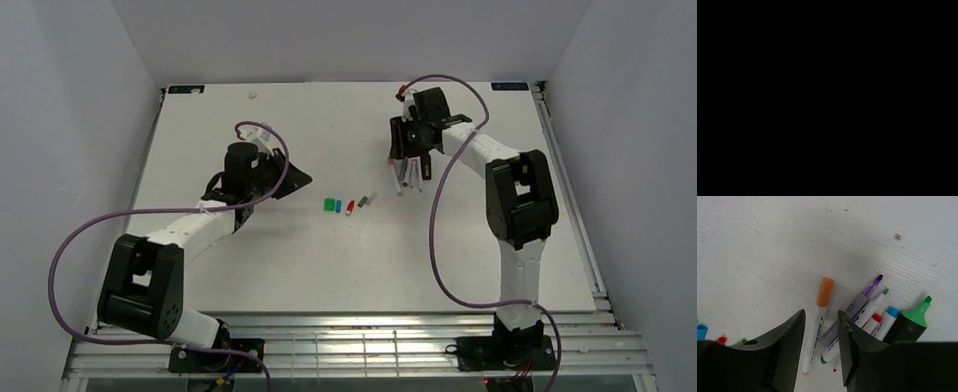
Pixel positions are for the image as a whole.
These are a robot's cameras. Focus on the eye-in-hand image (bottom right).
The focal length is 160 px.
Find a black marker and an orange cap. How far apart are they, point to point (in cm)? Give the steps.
Black marker: at (909, 326), depth ≈ 15.3 cm
Orange cap: at (825, 292), depth ≈ 17.0 cm
Gap in the image plane ≈ 8.8 cm
Depth gap = 17.0 - 15.3 = 1.7 cm
Distance = sqrt(gap in the image plane^2 + depth gap^2) = sqrt(8.8^2 + 1.7^2) = 9.0 cm
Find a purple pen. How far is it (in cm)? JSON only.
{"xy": [860, 303], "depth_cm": 16.7}
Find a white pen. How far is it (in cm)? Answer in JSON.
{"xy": [815, 339], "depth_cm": 19.0}
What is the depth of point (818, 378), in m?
0.205
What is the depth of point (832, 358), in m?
0.186
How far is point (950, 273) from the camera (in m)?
0.149
